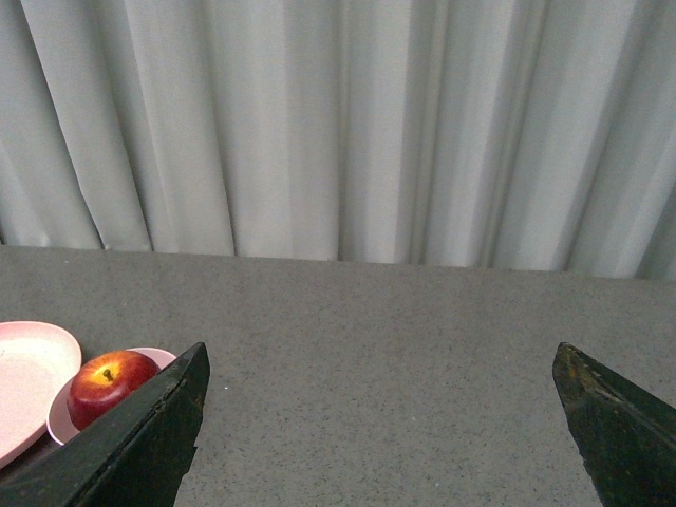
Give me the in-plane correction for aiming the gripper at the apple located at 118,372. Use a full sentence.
Pointing the fingers straight at the apple located at 118,372 calls for a shift of 20.5 cm to the left and 20.5 cm down.
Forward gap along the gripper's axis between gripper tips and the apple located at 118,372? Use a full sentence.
Looking down the gripper's axis, the fingertips are behind the apple located at 118,372 by 19.5 cm.
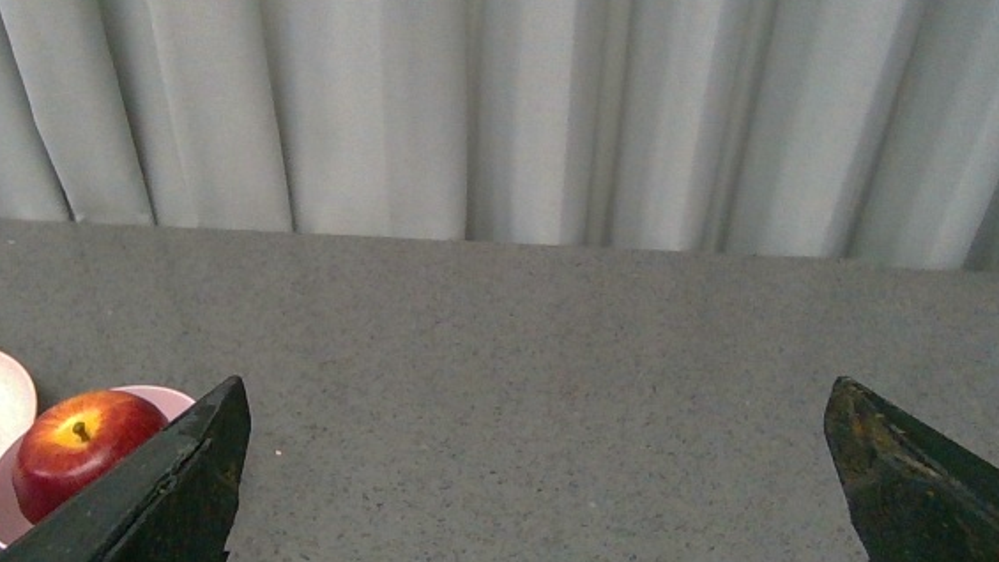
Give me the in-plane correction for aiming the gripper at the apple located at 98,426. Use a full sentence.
Pointing the fingers straight at the apple located at 98,426 calls for a shift of 20.4 cm to the left and 20.4 cm down.
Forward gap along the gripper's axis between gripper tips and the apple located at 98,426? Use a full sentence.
Looking down the gripper's axis, the fingertips are behind the apple located at 98,426 by 19.5 cm.
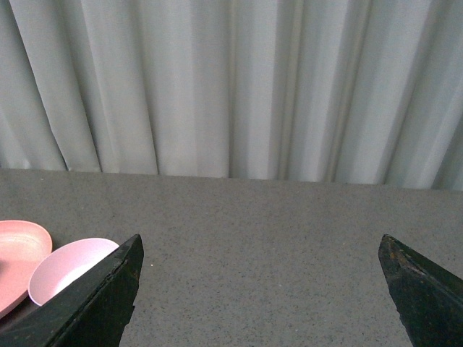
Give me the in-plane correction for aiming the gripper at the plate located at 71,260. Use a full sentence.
Pointing the fingers straight at the plate located at 71,260 calls for a shift of 25.2 cm to the left and 25.7 cm down.
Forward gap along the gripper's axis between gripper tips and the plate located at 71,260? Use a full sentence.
Looking down the gripper's axis, the fingertips are behind the plate located at 71,260 by 23.5 cm.
